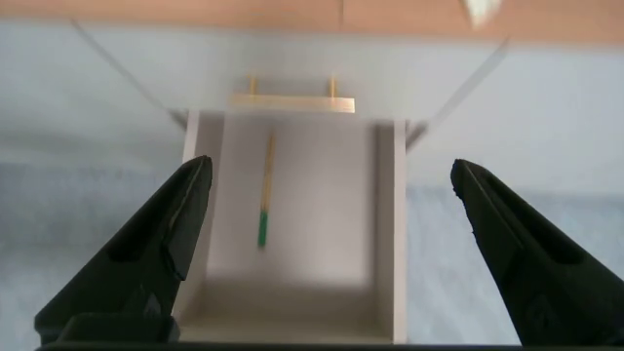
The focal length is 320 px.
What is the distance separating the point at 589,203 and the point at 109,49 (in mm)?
1288

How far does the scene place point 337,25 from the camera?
250 millimetres

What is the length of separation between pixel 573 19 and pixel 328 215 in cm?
47.0

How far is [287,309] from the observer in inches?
23.36

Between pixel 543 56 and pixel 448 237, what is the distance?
0.75 m

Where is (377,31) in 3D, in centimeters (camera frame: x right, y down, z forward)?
(5.2, -11.1, 25.1)

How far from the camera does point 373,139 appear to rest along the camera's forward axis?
66.6cm

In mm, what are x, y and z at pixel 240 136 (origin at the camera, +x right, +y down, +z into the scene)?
(-146, -77, 664)

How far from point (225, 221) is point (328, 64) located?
16.47 inches

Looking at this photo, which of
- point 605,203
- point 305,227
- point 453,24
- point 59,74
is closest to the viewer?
point 453,24

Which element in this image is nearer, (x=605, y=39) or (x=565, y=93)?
(x=605, y=39)

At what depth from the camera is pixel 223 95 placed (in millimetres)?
389

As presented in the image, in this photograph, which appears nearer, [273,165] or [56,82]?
[56,82]

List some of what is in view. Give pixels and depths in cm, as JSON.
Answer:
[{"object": "green-tipped chopsticks", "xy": [264, 191], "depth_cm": 65.0}, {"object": "drawer", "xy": [384, 214], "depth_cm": 58.2}]

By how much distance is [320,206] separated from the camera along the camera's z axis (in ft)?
2.12

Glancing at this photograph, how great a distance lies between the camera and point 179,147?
62.8 centimetres

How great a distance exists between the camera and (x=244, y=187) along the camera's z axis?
2.136 ft

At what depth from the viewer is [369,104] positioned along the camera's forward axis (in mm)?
407
